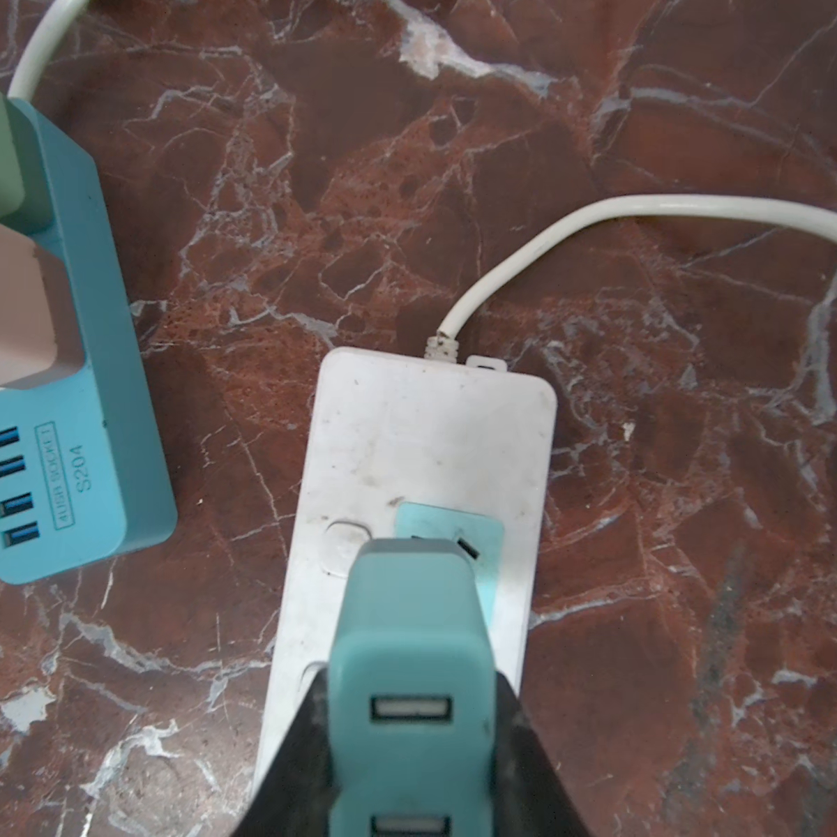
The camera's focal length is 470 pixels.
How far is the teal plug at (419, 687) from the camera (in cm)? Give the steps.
Physical size ≈ 2.5 cm
Edge pixels: (328, 687), (494, 687)
Apparent size = 494 - 328 = 166 px
Distance from the camera = focal length * physical size / apparent size = 470 * 2.5 / 166 = 7.1 cm
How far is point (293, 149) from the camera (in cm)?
19.6
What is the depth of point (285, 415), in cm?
18.8
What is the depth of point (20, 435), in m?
0.161
